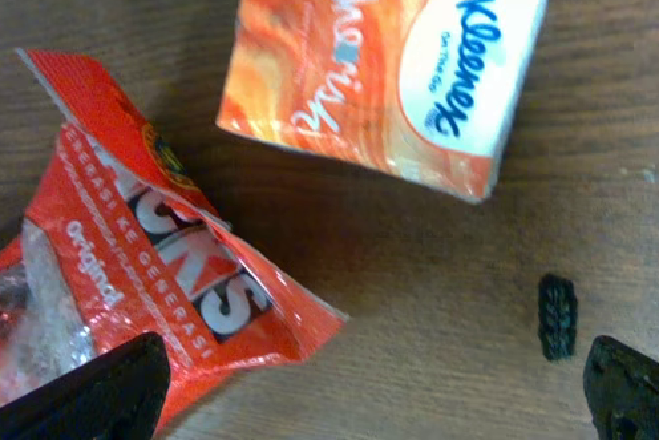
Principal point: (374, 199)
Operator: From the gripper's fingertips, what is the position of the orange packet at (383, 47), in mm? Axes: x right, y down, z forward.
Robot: (2, -70, 5)
